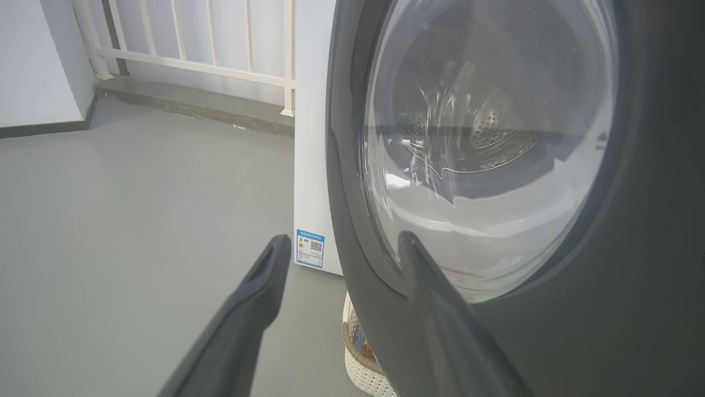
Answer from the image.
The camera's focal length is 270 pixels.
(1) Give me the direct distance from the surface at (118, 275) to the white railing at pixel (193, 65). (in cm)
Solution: 105.8 cm or so.
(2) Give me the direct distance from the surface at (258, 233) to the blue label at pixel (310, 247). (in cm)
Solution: 20.8 cm or so.
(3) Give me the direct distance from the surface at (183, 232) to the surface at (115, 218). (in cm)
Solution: 18.8 cm or so.
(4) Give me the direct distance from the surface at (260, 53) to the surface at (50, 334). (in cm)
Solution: 113.2 cm or so.
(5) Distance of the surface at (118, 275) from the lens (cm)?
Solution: About 57.0 cm.
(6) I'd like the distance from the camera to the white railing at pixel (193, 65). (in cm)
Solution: Around 124.6 cm.
